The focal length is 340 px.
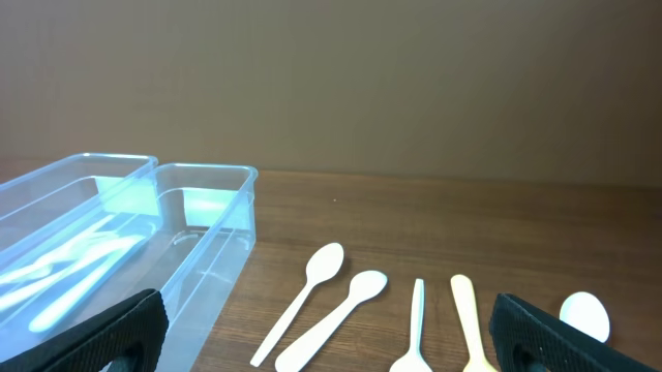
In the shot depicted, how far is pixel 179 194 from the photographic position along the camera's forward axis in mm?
432

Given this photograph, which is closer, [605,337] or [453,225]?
[605,337]

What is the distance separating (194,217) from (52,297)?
0.167 m

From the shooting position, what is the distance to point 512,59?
51.7 centimetres

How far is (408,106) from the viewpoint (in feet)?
1.875

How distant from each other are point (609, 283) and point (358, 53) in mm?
451

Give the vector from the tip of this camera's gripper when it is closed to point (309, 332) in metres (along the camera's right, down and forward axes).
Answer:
(-0.017, 0.101, 0.213)

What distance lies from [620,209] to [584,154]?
106 millimetres

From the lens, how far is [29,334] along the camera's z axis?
304 mm

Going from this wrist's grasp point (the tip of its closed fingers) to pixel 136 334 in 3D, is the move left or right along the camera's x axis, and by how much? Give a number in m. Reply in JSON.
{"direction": "left", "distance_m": 0.046}

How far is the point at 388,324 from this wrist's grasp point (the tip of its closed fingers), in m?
0.250

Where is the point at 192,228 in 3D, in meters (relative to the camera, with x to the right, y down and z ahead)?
(-0.185, 0.061, 0.459)

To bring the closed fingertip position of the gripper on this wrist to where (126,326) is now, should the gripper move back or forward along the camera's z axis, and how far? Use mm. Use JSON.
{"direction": "back", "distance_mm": 18}

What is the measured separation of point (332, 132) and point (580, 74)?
402 millimetres

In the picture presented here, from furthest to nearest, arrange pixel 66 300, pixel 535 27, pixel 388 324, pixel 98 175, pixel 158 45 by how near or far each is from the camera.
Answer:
1. pixel 158 45
2. pixel 535 27
3. pixel 98 175
4. pixel 66 300
5. pixel 388 324

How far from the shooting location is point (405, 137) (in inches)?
23.52

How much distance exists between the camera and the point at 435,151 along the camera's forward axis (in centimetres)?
60.2

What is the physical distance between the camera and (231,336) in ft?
1.002

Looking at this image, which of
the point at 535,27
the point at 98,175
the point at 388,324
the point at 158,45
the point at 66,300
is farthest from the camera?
the point at 158,45

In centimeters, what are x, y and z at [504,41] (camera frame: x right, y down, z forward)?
(26.8, -21.8, 50.6)

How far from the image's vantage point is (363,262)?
0.401 m

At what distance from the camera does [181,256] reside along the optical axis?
41.1 cm

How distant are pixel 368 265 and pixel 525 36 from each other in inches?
16.41

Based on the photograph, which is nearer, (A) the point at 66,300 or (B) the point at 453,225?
(A) the point at 66,300

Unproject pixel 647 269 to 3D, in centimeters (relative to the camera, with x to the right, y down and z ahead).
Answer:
(37.3, 9.9, 39.0)

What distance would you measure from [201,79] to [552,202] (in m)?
0.629

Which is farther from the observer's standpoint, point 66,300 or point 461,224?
point 461,224
